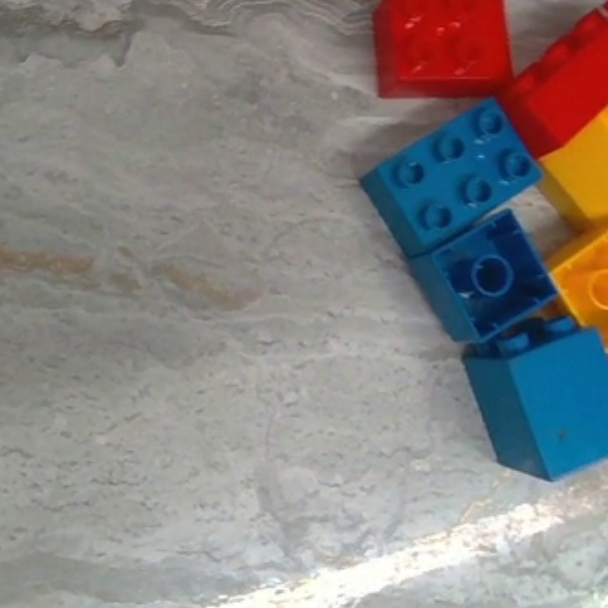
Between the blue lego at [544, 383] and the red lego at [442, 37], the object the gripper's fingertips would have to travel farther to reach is the red lego.
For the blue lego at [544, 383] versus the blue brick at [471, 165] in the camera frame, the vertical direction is down.
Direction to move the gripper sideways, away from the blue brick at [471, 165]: left.
